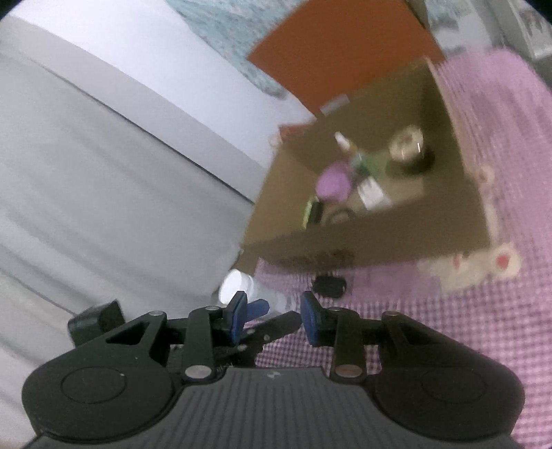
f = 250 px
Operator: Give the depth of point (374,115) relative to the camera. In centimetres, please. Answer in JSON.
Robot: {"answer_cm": 32.2}
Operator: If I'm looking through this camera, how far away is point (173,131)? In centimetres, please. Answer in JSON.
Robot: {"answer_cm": 108.9}
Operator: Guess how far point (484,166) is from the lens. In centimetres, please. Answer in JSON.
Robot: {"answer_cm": 22.4}
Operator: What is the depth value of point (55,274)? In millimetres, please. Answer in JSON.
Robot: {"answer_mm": 807}
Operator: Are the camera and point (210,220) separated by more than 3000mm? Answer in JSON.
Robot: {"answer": false}
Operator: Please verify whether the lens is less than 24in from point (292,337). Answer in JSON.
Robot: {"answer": true}
